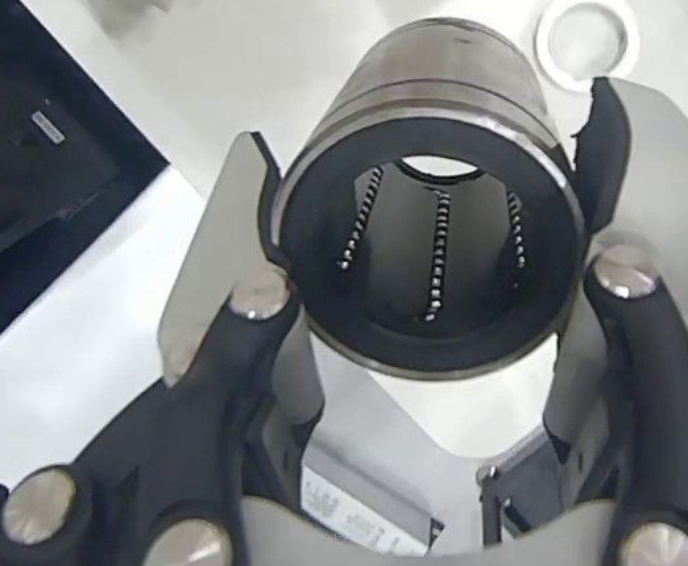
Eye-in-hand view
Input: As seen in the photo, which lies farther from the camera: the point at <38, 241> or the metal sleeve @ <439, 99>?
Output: That's the point at <38, 241>.
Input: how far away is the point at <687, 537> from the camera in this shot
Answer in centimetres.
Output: It's 6.2 cm away.
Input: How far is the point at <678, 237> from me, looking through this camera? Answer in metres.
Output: It's roughly 0.086 m from the lens.
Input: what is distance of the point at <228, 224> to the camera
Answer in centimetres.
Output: Approximately 10.6 cm.
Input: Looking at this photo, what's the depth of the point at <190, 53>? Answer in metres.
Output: Around 0.316 m.
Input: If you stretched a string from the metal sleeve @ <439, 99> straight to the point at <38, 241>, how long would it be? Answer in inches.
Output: That's roughly 30.4 in.
